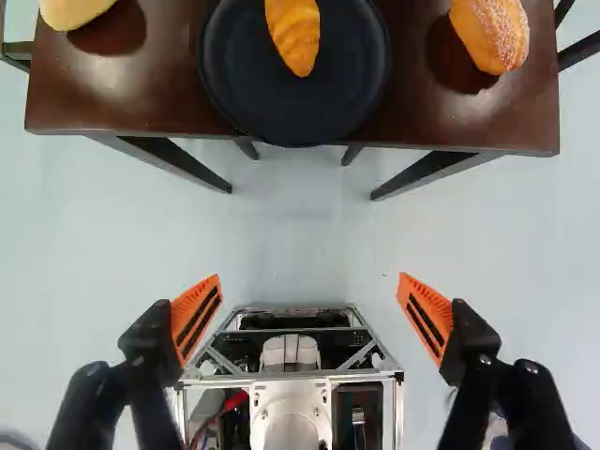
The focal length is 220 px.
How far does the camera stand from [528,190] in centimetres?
106.9

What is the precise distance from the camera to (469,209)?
1060 mm

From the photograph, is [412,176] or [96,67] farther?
[412,176]

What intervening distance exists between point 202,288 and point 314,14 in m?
0.34

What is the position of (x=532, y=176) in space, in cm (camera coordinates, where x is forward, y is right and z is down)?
(106.8, 108.5, -28.0)

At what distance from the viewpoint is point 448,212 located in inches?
41.64

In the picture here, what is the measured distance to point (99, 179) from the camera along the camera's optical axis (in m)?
0.99

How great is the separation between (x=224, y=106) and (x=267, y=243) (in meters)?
0.77

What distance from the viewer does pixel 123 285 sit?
1014 millimetres

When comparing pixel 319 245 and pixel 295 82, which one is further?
pixel 319 245

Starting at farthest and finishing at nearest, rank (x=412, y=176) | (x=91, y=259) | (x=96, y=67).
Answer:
(x=91, y=259), (x=412, y=176), (x=96, y=67)

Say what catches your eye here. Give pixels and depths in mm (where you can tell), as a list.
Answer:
- table [158,99]: 308 mm
- sugar-dusted roll [496,32]: 272 mm
- pale bun [76,8]
- dark round plate [291,117]: 312 mm
- croissant [294,38]: 274 mm

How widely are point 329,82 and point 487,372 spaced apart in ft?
1.16

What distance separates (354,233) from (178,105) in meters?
0.85

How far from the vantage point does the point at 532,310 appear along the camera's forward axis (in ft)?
3.56

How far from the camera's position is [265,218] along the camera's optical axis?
1.02m

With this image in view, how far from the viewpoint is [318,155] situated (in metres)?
1.02

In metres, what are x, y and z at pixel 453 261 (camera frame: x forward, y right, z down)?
(1.066, 0.688, 0.128)
